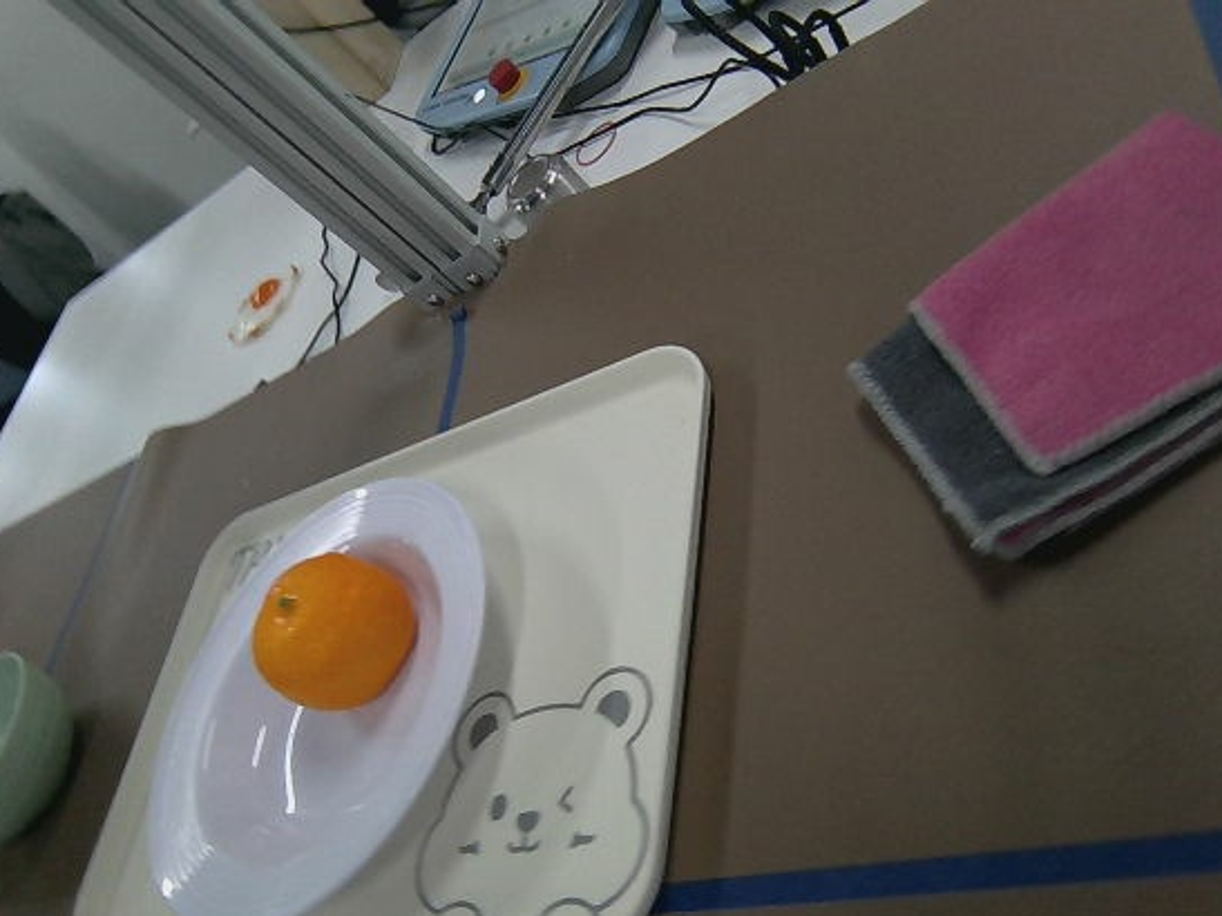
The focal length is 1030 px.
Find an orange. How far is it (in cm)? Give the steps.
Position in the image: (338, 624)
Edge pixels: (299, 701), (368, 563)
Apparent span = √((368 - 299)² + (701 - 563)²) = 154 px
Actual span ≈ 7.2 cm
Distance from the camera = focal length × actual span / apparent span = 1030 × 7.2 / 154 = 48.2 cm
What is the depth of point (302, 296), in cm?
107.2
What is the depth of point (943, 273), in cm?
39.6
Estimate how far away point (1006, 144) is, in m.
0.406
